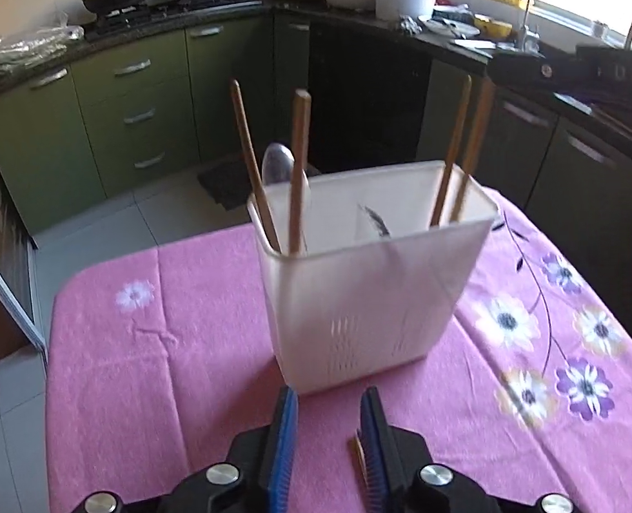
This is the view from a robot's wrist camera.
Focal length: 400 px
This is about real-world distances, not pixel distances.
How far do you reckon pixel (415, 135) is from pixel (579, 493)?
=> ~1.097 m
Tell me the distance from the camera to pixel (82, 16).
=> ~1.333 m
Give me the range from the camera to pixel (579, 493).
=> ~0.226 m
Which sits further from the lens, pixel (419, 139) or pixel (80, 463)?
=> Pixel (419, 139)
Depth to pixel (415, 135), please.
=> ~1.161 m
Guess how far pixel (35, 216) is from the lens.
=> ~1.409 m
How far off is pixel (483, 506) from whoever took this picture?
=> ~0.060 m
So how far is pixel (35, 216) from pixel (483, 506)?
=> ~1.855 m
